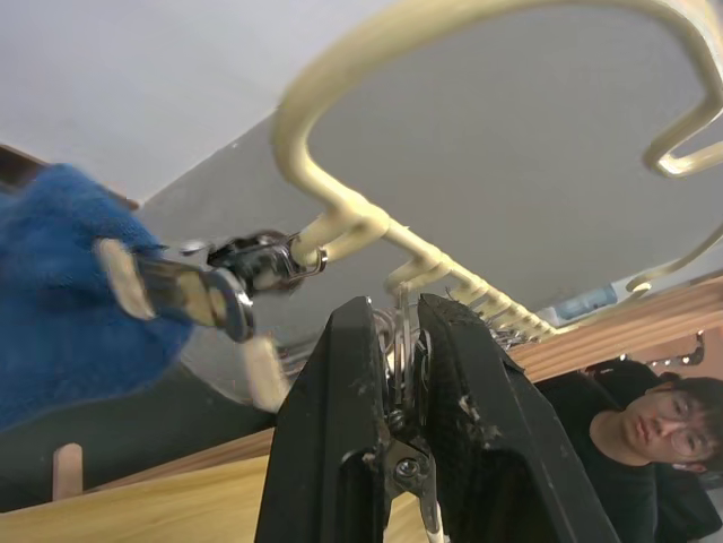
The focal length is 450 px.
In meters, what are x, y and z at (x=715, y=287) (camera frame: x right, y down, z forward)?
(0.338, 0.020, 0.417)

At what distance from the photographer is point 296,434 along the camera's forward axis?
6.3cm

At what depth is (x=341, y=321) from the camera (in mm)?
79

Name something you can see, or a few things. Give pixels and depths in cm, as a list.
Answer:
- clip [403, 373]: 8.5 cm

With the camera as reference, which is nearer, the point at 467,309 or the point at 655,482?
the point at 467,309

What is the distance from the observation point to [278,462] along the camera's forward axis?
0.060 metres

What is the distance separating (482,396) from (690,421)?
0.999 meters

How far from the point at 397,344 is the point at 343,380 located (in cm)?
2.1

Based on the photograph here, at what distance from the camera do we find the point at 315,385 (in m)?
0.070

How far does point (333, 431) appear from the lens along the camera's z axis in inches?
2.41

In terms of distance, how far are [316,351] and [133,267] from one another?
0.240 ft

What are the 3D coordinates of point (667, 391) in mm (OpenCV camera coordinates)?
(593, 243, 850)

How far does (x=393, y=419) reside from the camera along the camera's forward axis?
84 millimetres

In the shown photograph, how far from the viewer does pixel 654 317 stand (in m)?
0.438

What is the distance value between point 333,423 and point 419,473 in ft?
0.097

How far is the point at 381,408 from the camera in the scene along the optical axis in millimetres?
64

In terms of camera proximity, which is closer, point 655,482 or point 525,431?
point 525,431

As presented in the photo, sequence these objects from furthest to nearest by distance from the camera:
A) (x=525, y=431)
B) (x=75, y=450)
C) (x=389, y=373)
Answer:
(x=75, y=450), (x=389, y=373), (x=525, y=431)
